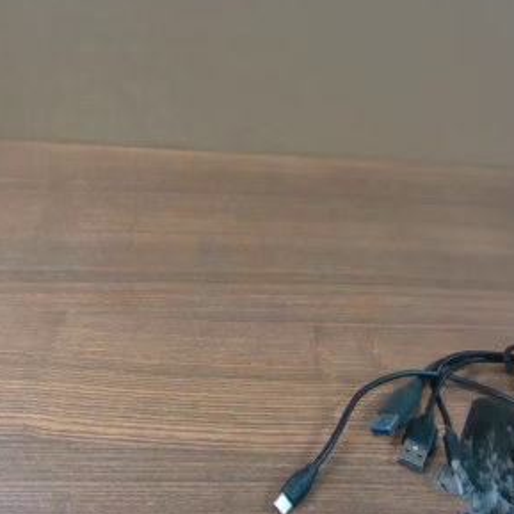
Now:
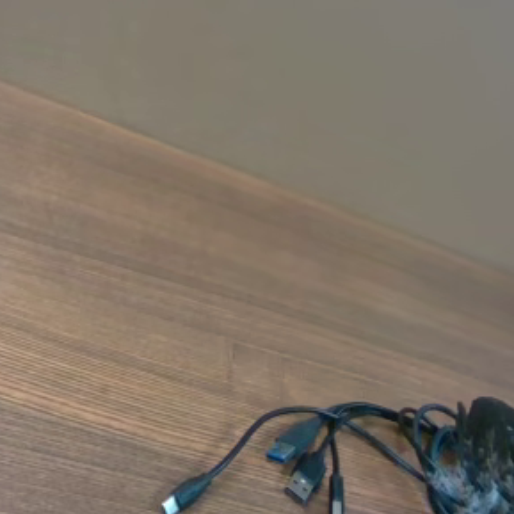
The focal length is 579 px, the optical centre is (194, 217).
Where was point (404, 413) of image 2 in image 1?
[510, 351]
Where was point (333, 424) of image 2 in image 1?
[435, 382]
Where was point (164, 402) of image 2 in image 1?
[255, 403]
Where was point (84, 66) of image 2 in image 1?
[104, 103]
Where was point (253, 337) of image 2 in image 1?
[332, 315]
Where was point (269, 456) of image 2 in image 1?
[374, 430]
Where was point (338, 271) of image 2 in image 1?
[407, 225]
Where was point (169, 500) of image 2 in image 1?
[280, 498]
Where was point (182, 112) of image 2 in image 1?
[209, 117]
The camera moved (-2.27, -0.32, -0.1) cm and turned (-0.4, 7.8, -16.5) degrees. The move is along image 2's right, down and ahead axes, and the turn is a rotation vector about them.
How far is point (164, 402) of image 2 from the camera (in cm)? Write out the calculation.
In image 1: (255, 403)
Lens distortion: small
Corrected for the turn = (255, 403) rotated by (0.4, -7.8, 16.5) degrees = (122, 397)
Shift in x = 122 - 164 = -42 px
Pixels from centre = 122 - 194 = -72 px
Depth = (focal length × move right - pixels from centre × move ahead) / shift = (579 × (-2.27) - (-72) × (-0.1)) / (-42) = (-1314.33 - 7.2) / (-42) = -1321.53 / (-42) = 31.5 cm
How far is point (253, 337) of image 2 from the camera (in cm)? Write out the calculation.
In image 1: (332, 315)
Lens distortion: small
Corrected for the turn = (332, 315) rotated by (0.4, -7.8, 16.5) degrees = (220, 332)
Shift in x = 220 - 253 = -33 px
Pixels from centre = 220 - 194 = 26 px
Depth = (focal length × move right - pixels from centre × move ahead) / shift = (579 × (-2.27) - 26 × (-0.1)) / (-33) = (-1314.33 - (-2.6)) / (-33) = -1311.73 / (-33) = 39.7 cm
